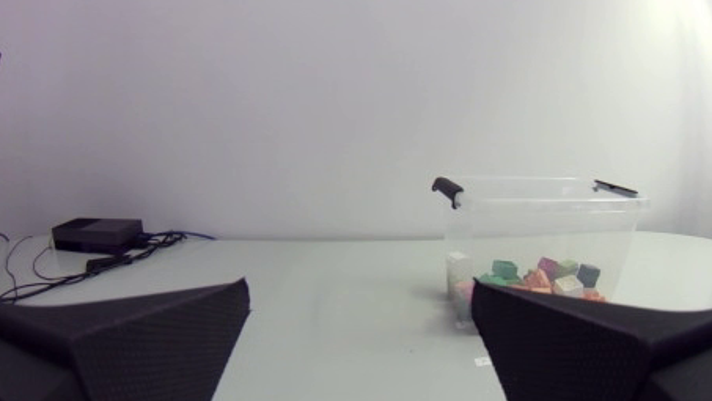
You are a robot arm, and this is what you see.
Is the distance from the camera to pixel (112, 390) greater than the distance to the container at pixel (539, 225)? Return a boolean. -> false
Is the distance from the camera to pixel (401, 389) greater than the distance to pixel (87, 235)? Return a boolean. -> false
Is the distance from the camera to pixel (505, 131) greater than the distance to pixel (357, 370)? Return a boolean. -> true
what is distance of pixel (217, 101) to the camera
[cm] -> 74.2
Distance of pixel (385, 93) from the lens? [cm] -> 74.5
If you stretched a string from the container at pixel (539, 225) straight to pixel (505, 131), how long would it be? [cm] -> 46.9
